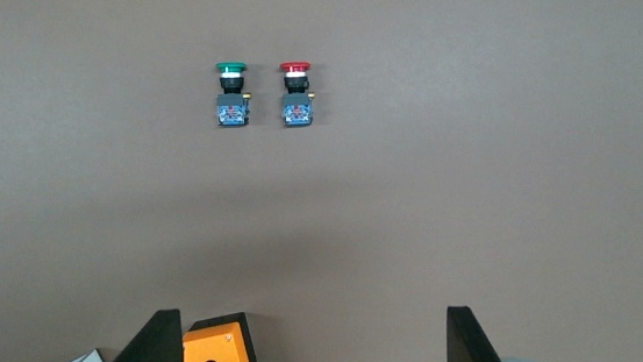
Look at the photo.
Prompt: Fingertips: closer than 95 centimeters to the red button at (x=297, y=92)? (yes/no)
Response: Yes

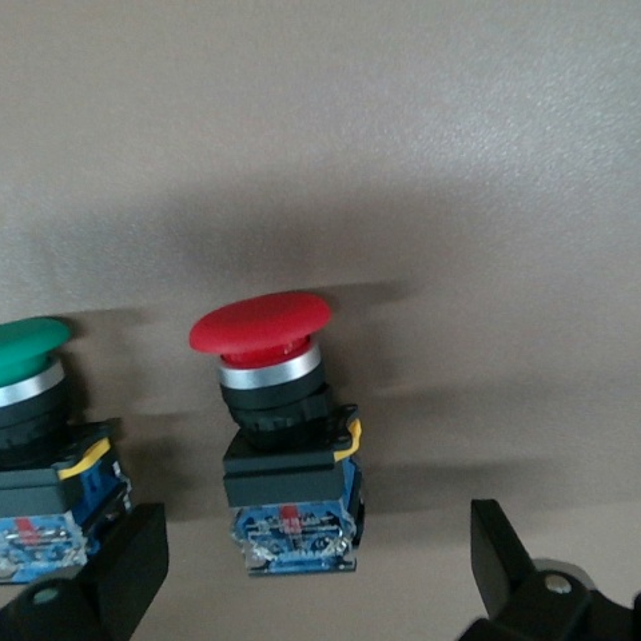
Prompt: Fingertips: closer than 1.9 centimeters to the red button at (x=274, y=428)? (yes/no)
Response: No

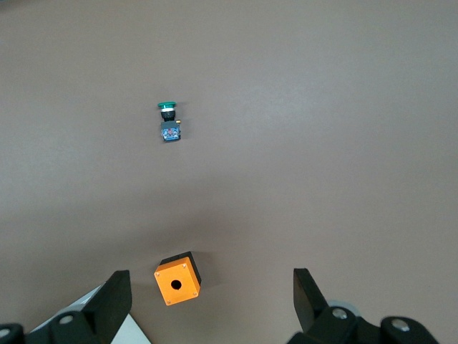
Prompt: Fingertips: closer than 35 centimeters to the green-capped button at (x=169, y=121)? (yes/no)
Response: No

